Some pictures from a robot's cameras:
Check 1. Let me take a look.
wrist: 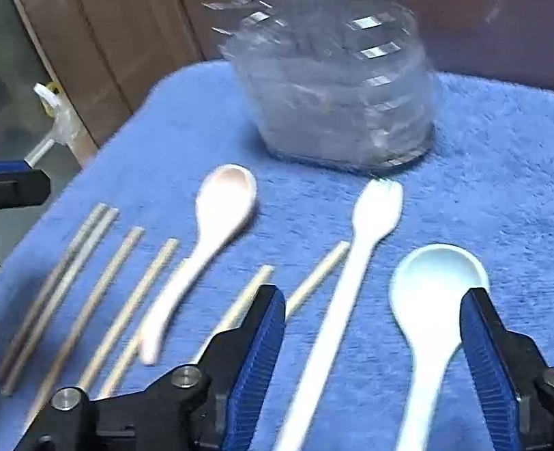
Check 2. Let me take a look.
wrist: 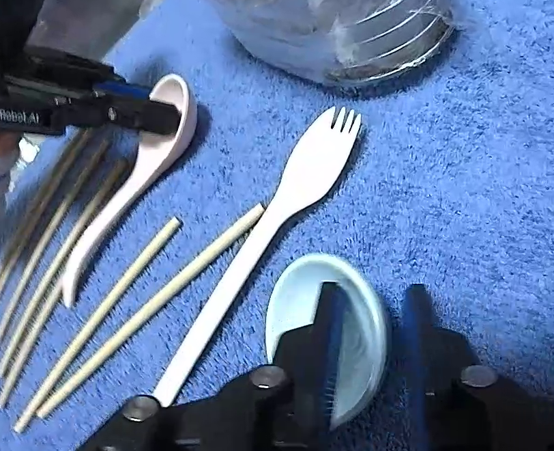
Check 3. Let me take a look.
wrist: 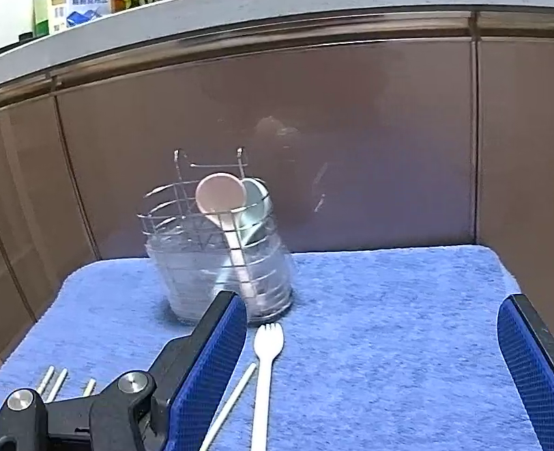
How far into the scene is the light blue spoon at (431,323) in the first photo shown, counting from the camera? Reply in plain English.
About 0.198 meters from the camera.
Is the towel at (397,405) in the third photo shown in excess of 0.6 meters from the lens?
no
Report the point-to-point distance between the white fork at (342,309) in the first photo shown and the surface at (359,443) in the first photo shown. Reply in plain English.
0.074 meters
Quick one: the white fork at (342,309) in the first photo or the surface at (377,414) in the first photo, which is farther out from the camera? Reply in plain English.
The more distant is the white fork at (342,309) in the first photo.
